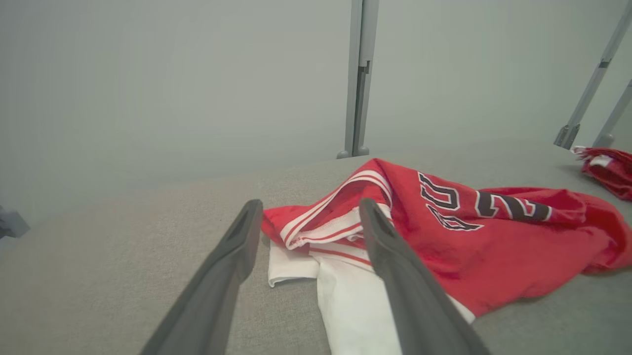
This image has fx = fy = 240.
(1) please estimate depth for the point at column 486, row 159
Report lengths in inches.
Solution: Maybe 18.1 inches.
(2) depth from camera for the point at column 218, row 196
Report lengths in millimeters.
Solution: It's roughly 383 millimeters from the lens.
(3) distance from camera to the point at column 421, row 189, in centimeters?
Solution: Close to 24.2 centimeters.
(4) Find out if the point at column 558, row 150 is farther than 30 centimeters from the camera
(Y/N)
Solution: Y
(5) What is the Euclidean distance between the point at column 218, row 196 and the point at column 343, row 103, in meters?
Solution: 0.491 meters
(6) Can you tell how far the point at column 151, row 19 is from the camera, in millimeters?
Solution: Somewhere near 496 millimeters.
